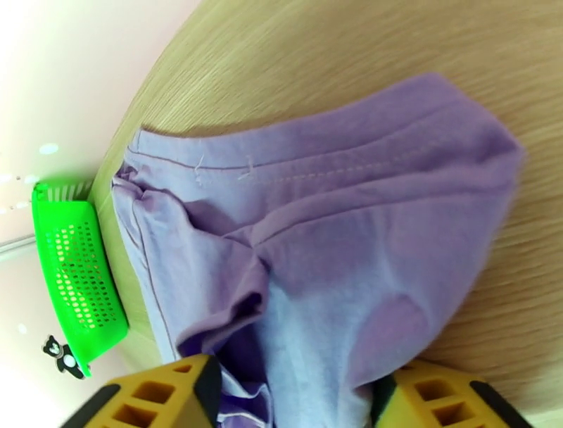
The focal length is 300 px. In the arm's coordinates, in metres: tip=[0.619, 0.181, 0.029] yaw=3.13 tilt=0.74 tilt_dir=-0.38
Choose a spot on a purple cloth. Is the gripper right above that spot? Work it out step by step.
Purple cloth: pixel (307, 250)
Going straight down, the gripper lands at: (310, 359)
Offset right in the image ≈ -0.002 m
Offset up in the image ≈ 0.039 m
Image right, in the arm's axes = (cos(yaw), sin(yaw)) = (cos(3.13), sin(3.13)) = (-1.000, 0.012)
Image up, in the arm's axes = (-sin(yaw), cos(yaw)) = (-0.012, -1.000)
Move = offset right × image right + offset up × image up = -0.002 × (-1.000, 0.012) + 0.039 × (-0.012, -1.000) = (0.002, -0.039) m
Goal = tip + move = (0.619, 0.181) + (0.002, -0.039) = (0.621, 0.142) m
Length of the move = √(0.002² + (-0.039)²) = 0.039 m
Lined up (within 0.02 m)? 0.039 ≥ 0.02, so no
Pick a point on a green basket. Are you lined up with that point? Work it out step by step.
Green basket: pixel (81, 286)
Going straight down, the gripper lands at: (310, 359)
Offset right in the image ≈ -0.328 m
Offset up in the image ≈ -0.076 m (measured in the arm's xy plane; from this camera angle, the point appears above the landing spot)
Image right, in the arm's axes = (cos(yaw), sin(yaw)) = (cos(3.13), sin(3.13)) = (-1.000, 0.012)
Image up, in the arm's axes = (-sin(yaw), cos(yaw)) = (-0.012, -1.000)
Move = offset right × image right + offset up × image up = -0.328 × (-1.000, 0.012) + (-0.076) × (-0.012, -1.000) = (0.329, 0.072) m
Goal = tip + move = (0.619, 0.181) + (0.329, 0.072) = (0.948, 0.253) m
Length of the move = √(0.329² + 0.072²) = 0.337 m
Lined up (within 0.02 m)? 0.337 ≥ 0.02, so no
